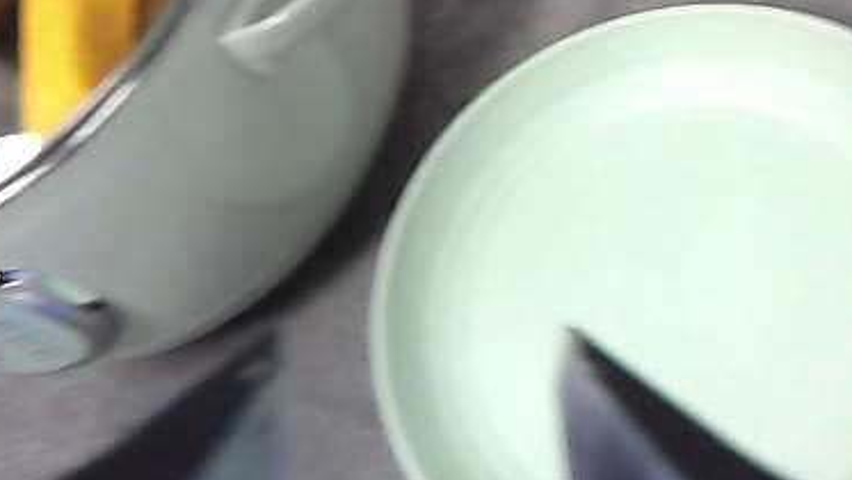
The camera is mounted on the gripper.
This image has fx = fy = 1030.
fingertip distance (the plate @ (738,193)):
9.3 in
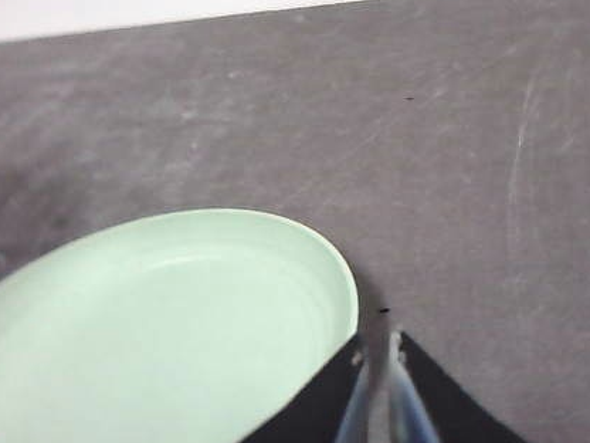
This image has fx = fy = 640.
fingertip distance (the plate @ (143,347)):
8.2 in
